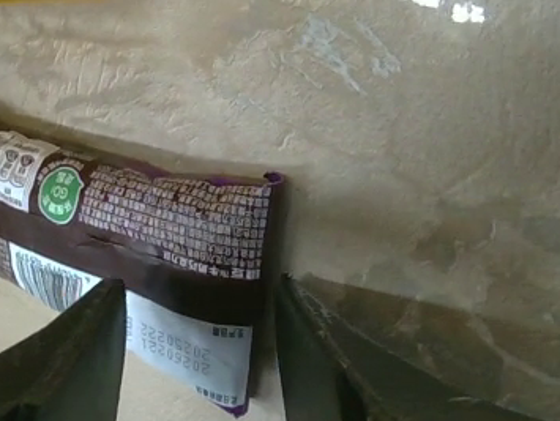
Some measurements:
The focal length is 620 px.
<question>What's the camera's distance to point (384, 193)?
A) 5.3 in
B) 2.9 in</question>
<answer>A</answer>
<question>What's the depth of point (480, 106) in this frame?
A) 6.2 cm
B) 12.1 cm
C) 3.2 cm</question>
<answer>B</answer>
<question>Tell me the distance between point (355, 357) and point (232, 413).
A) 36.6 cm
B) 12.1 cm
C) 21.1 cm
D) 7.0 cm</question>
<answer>D</answer>
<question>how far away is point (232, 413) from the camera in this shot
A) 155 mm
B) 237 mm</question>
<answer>A</answer>
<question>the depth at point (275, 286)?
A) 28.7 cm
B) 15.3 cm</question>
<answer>B</answer>
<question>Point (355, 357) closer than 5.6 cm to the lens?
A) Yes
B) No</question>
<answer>B</answer>
